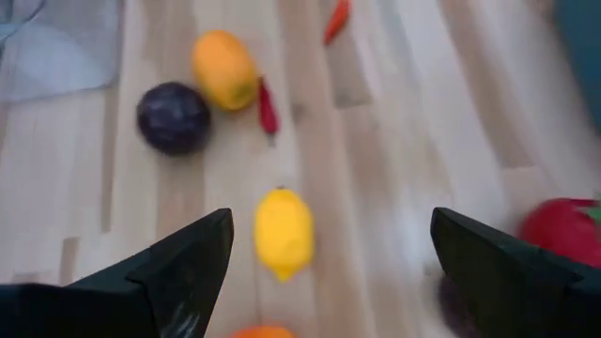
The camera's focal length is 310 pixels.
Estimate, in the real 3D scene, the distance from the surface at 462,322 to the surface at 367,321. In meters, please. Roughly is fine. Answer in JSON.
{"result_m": 0.07}
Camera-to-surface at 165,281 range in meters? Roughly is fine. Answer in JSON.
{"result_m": 0.06}
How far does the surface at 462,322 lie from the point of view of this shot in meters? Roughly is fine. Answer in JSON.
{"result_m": 0.20}
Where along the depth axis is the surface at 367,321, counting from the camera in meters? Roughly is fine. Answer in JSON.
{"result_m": 0.24}
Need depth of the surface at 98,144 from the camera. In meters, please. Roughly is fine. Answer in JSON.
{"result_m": 0.30}
